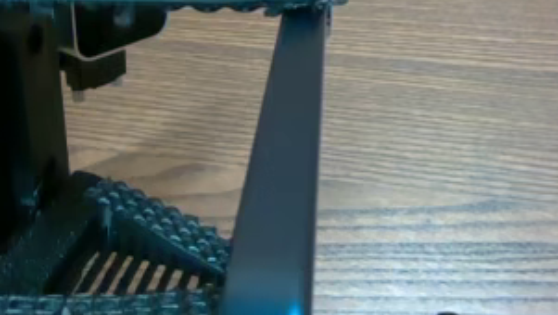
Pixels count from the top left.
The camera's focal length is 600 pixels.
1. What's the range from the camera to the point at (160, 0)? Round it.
Roughly 4 inches from the viewpoint.
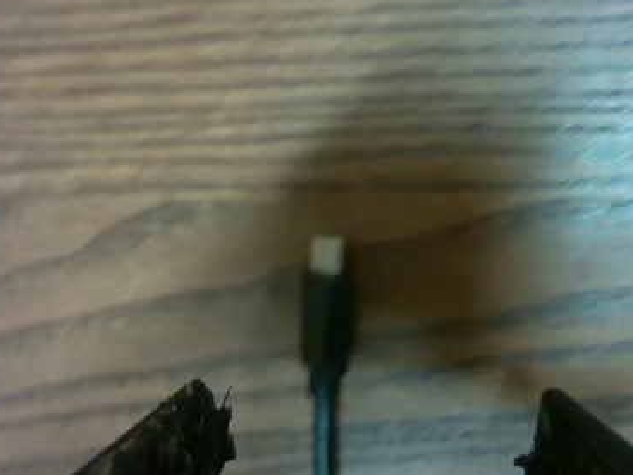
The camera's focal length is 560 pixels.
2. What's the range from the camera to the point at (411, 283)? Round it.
Roughly 5 inches from the viewpoint.
